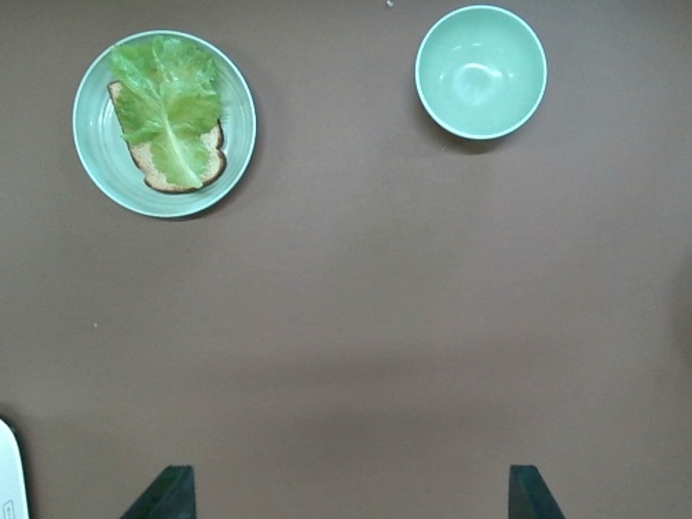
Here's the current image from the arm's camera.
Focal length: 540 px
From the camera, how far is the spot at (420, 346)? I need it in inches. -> About 23.9 in from the camera.
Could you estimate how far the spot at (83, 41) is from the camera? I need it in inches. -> I'd say 24.7 in.
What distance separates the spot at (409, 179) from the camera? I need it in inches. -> The depth is 23.7 in.
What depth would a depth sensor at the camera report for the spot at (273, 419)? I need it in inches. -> The spot at (273, 419) sits about 24.6 in away.
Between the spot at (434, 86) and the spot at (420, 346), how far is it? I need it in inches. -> Best guess: 11.4 in.
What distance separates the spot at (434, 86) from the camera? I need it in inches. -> 22.7 in from the camera.
